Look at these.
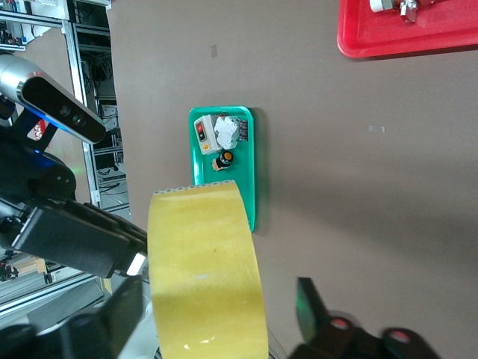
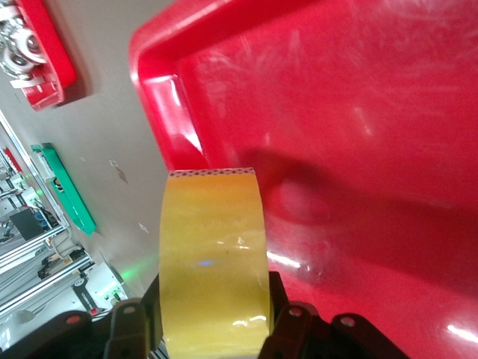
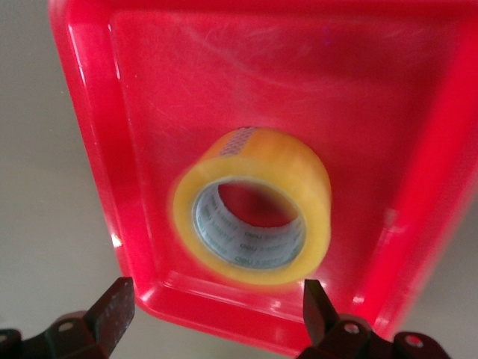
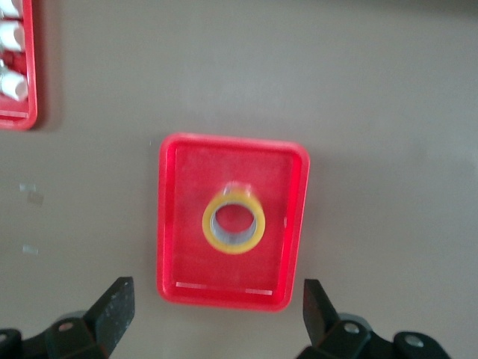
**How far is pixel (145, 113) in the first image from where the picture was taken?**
43.9 inches

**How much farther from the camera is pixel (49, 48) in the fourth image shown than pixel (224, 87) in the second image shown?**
12.0 inches

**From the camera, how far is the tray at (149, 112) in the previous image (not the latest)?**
9.0 inches

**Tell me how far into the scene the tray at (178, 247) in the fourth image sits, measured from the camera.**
22.5 inches

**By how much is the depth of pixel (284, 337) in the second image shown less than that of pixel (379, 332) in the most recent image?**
19.9 inches

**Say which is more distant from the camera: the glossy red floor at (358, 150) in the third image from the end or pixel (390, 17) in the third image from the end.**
the glossy red floor at (358, 150) in the third image from the end

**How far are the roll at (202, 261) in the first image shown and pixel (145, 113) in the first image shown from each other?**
42.2 inches

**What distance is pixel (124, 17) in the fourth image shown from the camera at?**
19.3 inches

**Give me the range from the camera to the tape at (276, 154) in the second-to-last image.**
7.0 inches

